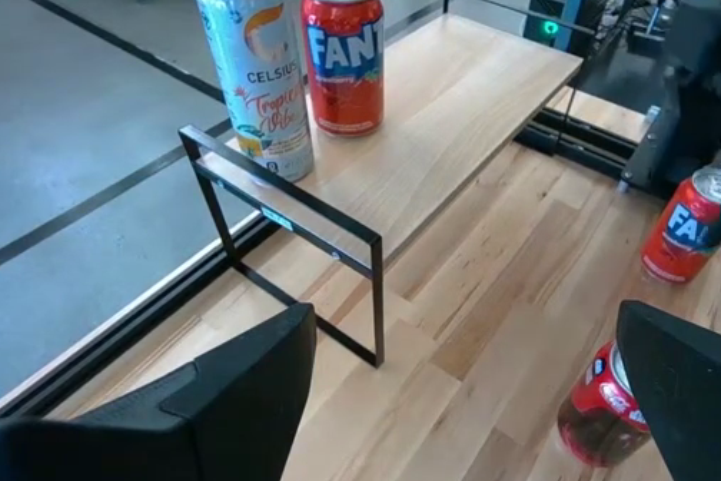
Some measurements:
### Alignment to the red cola can at column 604, row 433, two components please: lateral and vertical. [cm]
right by 12.3 / down by 19.4

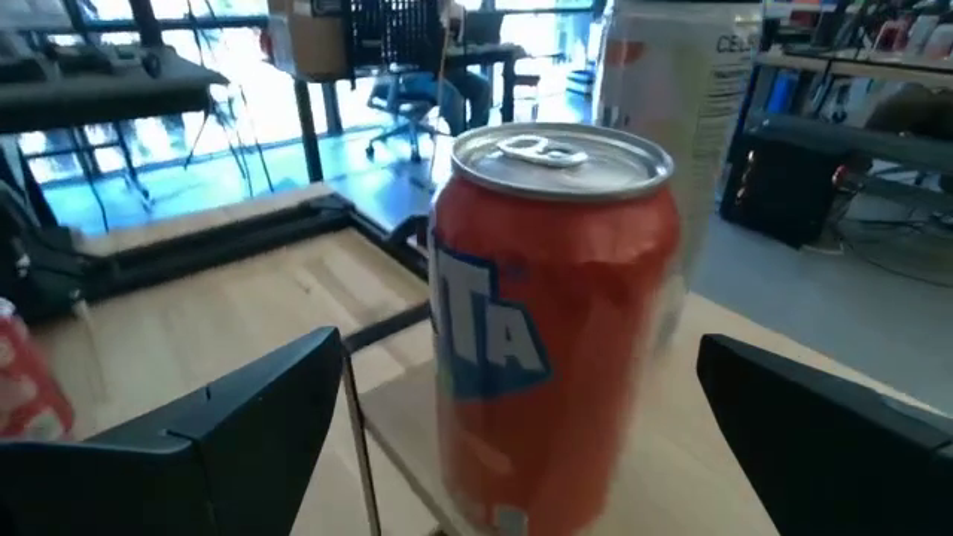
### Alignment to the red Coca-Cola can at column 34, row 404, two components please: lateral and vertical. [cm]
left by 32.8 / down by 15.1

